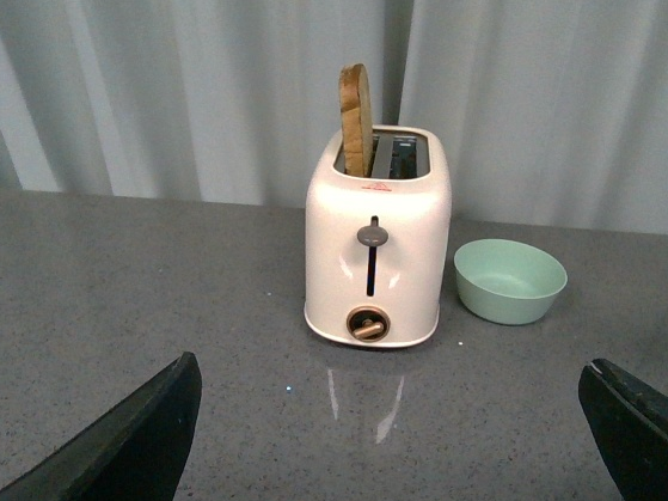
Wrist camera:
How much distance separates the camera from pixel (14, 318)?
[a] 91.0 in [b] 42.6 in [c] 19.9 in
c

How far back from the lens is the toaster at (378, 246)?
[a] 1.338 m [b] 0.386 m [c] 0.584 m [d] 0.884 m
b

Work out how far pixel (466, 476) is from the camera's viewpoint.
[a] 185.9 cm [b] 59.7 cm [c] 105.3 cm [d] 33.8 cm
d

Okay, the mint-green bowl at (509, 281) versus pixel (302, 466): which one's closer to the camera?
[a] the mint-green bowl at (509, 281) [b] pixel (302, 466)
b

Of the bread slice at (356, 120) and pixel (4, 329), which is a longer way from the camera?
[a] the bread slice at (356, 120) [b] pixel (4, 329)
b

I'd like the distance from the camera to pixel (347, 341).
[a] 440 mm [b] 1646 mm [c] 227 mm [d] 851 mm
a

